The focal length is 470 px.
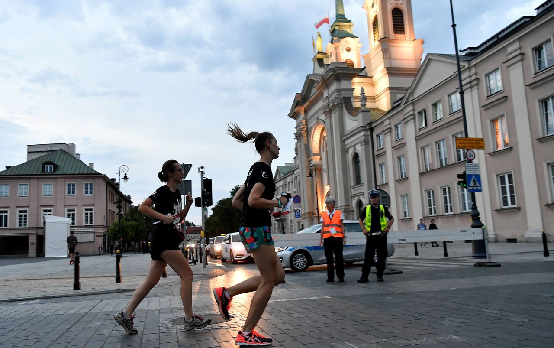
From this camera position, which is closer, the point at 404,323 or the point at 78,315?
the point at 404,323

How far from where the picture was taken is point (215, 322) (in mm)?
5809

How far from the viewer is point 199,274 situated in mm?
15094

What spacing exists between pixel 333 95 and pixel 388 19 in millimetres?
10316

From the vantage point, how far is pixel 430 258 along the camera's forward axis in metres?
18.0

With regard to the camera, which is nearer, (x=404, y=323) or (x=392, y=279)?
(x=404, y=323)

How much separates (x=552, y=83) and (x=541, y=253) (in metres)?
9.79

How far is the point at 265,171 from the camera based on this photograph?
467 centimetres

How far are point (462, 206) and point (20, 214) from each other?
53236mm

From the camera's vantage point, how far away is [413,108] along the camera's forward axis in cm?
3616

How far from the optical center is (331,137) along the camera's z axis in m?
54.3

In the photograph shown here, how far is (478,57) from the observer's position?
90.2 ft

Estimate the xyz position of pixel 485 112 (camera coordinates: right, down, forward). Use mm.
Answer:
(12100, -3593, 27344)

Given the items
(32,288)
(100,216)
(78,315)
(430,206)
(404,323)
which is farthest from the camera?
(100,216)

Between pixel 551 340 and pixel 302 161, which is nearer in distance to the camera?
pixel 551 340

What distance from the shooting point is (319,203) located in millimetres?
60656

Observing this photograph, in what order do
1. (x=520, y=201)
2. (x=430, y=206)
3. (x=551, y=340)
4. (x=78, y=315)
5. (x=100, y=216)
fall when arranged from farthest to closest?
(x=100, y=216) > (x=430, y=206) > (x=520, y=201) > (x=78, y=315) > (x=551, y=340)

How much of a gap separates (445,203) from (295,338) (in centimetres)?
3004

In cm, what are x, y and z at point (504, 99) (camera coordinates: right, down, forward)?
(1227, -405, 2545)

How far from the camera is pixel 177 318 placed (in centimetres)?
615

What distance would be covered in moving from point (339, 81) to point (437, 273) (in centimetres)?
4448

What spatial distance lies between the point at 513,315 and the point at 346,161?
4617 cm

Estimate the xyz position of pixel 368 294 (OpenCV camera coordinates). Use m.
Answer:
(1.53, 2.03, 7.91)
